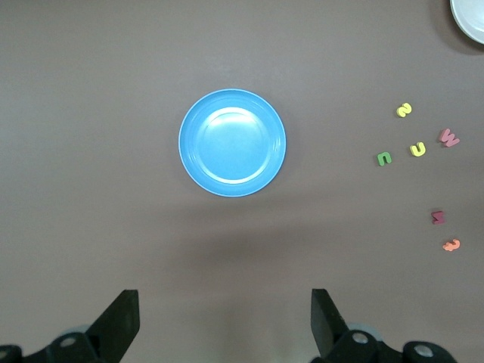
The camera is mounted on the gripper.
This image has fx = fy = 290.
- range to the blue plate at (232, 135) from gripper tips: 16.5in.
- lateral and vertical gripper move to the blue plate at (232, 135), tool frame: Left 0.5in, then up 4.7in.
